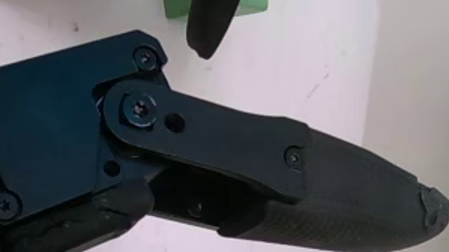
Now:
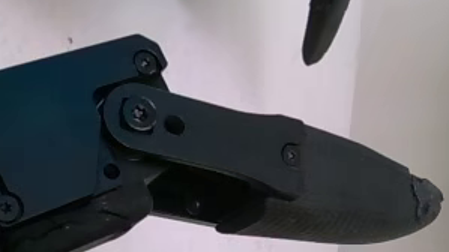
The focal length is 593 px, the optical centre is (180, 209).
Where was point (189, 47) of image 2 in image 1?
[207, 88]
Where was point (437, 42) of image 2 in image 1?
[447, 84]
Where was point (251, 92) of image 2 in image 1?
hidden
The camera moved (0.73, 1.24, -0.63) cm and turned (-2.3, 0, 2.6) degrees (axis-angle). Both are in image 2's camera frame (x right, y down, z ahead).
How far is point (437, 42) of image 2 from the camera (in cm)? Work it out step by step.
Match in image 1: (447, 84)
Lens distortion: small
With the camera's turn undone = (447, 84) rotated by (2.3, 0, -2.6) degrees = (443, 47)
Disparity in x = 443 − 437 = 6 px, too small to triangulate
Depth ≈ 118.9 cm
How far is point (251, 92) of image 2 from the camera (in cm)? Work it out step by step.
Match in image 1: hidden, so can't triangulate
Depth ≈ 49.6 cm
